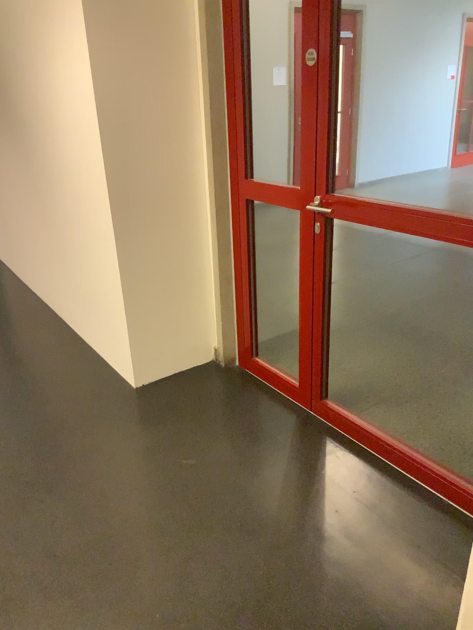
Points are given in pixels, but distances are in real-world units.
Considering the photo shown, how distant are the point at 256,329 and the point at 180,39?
5.71 feet

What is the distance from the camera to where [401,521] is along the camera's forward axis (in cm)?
193

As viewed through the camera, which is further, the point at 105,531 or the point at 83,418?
the point at 83,418

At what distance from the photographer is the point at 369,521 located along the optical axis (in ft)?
6.36

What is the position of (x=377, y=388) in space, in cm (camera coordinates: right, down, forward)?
(76, 43, 280)

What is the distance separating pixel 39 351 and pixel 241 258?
1529mm

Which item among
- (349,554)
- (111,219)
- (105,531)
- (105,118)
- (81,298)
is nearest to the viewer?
(349,554)

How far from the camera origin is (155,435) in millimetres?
2494

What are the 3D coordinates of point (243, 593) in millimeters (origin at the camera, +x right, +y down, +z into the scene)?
(27, 919, 1688)

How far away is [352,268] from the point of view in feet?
15.0

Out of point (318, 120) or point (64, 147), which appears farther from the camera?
point (64, 147)

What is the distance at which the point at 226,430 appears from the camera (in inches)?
98.7

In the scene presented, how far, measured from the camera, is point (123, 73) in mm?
2363

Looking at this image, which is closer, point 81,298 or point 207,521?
point 207,521

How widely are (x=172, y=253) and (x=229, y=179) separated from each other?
0.50 m

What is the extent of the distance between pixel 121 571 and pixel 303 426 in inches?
42.5

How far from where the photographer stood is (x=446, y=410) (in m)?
2.59

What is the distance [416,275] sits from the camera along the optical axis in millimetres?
4348

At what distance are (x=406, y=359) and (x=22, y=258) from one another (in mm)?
3319

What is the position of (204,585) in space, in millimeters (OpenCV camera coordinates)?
(-101, 909, 1714)

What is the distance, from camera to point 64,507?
207 centimetres

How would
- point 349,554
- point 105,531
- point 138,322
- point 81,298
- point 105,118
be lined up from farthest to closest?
point 81,298 > point 138,322 > point 105,118 > point 105,531 > point 349,554

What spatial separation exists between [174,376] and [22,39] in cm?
211
